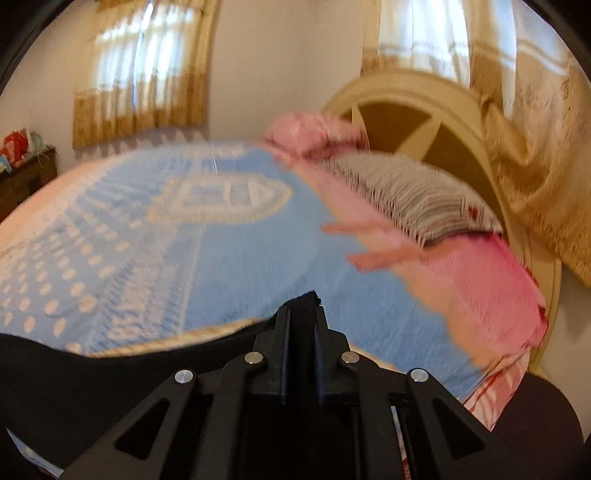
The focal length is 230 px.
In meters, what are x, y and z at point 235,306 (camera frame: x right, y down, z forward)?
(-0.068, 0.056, 0.235)

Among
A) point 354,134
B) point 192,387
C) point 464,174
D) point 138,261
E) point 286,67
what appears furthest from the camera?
point 286,67

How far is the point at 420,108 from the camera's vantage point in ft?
2.44

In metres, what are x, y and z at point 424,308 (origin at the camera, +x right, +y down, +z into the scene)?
(0.136, 0.058, 0.214)

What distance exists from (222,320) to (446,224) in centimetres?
46.0

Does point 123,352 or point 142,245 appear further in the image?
point 142,245

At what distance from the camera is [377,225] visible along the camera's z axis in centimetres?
44.5

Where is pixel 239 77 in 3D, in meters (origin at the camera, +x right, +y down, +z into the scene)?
(-0.578, -1.725, 1.675)

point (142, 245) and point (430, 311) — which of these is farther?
point (142, 245)

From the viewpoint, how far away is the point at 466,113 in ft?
1.80

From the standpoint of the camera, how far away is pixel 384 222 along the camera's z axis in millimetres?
464

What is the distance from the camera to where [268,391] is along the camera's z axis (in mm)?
63

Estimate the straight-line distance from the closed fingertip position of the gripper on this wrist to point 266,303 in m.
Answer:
0.12

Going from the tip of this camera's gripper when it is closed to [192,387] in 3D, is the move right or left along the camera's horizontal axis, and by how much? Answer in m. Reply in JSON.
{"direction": "left", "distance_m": 0.035}

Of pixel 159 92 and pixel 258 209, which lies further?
pixel 159 92

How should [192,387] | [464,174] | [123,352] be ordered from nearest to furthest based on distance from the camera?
1. [192,387]
2. [123,352]
3. [464,174]

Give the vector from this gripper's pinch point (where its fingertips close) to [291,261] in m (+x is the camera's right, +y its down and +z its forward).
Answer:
(-0.010, -0.026, 0.183)

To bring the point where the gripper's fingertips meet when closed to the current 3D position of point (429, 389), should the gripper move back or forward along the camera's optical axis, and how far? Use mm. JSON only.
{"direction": "back", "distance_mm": 74}

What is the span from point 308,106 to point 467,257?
6.531 feet

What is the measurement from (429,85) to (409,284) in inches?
38.49

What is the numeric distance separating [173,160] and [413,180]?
958 millimetres

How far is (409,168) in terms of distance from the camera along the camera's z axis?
564 mm

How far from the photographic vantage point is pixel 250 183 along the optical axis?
2.031 feet

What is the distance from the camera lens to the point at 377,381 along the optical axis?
63 mm

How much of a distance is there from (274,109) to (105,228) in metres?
2.17

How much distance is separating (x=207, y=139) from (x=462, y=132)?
217.6 centimetres

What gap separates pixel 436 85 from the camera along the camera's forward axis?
62.9 cm
